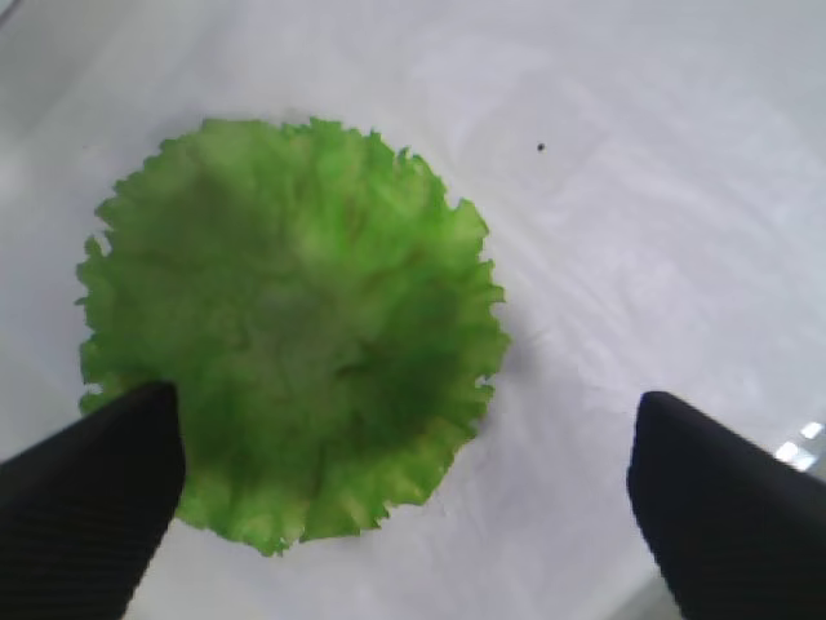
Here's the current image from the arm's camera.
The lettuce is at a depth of 17 cm.
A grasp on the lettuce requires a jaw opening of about 11 cm.
